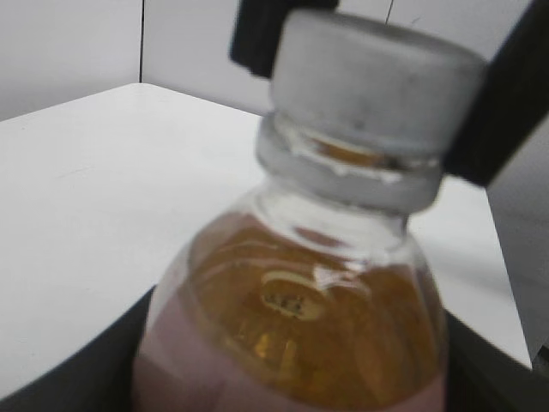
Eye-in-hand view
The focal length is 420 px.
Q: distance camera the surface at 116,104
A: 612 mm.
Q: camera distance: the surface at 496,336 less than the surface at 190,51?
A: Yep.
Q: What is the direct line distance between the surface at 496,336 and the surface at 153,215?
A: 302 mm.
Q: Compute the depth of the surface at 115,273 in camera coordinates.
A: 314 mm.
